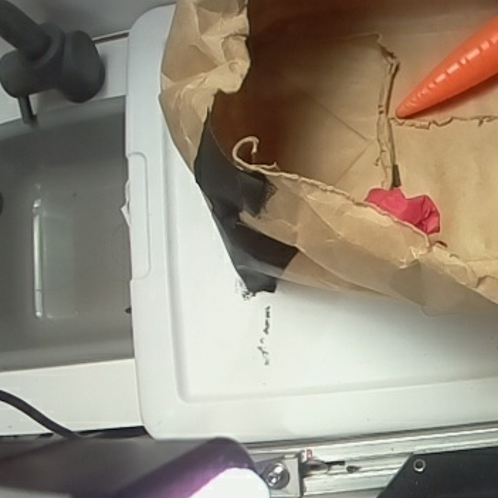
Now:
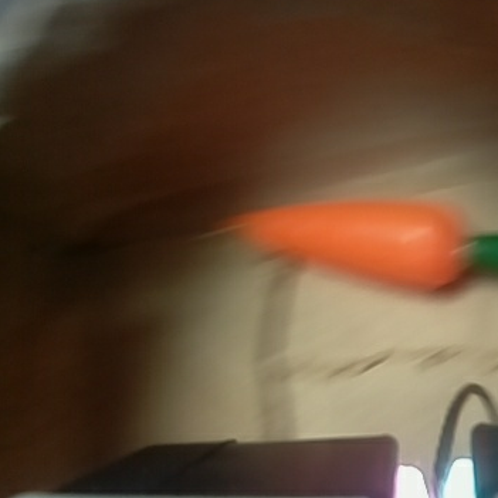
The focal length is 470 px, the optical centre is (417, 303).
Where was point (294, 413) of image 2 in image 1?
[402, 147]
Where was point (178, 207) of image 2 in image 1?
[326, 21]
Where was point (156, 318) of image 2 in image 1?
[310, 90]
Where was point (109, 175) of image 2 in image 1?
out of view
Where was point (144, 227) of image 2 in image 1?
[301, 32]
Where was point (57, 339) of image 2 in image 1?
[239, 99]
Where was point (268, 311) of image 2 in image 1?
[386, 88]
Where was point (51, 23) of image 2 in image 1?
out of view
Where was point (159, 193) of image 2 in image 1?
[317, 9]
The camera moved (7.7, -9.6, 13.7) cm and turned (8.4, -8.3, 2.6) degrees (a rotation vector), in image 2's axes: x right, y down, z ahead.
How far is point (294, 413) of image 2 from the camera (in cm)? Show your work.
In image 1: (402, 147)
Lens distortion: small
With the camera's turn undone = (402, 147) rotated by (-8.4, 8.3, -2.6) degrees = (464, 219)
Parallax in y = 219 − 413 = -194 px
Pixels from centre = 219 − 303 = -84 px
Depth = (focal length × move down − pixels from centre × move ahead) / parallax = (470 × (-9.6) − (-84) × 13.7) / (-194) = (-4512 − (-1150.8)) / (-194) = -3361.2 / (-194) = 17.3 cm
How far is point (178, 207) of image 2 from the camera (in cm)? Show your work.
In image 1: (326, 21)
Lens distortion: too large to triangulate
Estimated depth ≈ 18.7 cm
